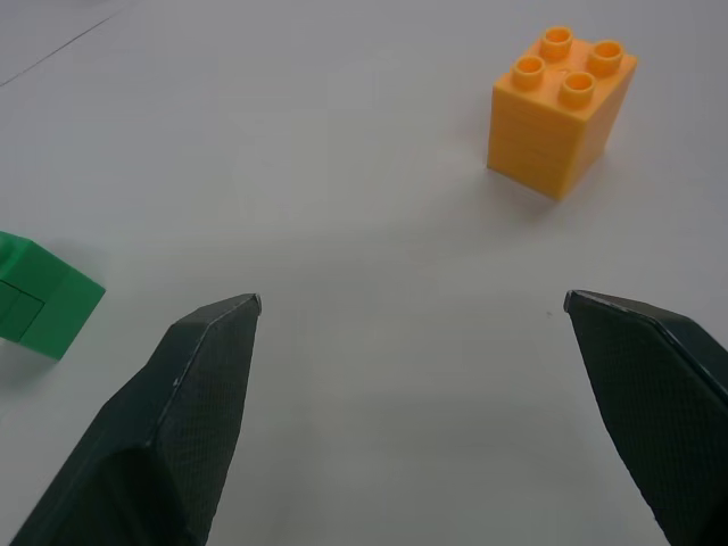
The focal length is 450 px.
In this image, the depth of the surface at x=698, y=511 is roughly 2.5 inches.
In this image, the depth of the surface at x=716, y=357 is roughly 2.5 inches.
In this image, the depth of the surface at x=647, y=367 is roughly 2.9 inches.
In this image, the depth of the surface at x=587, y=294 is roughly 3.7 inches.
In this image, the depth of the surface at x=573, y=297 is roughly 3.8 inches.
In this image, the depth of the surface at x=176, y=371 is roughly 2.5 inches.
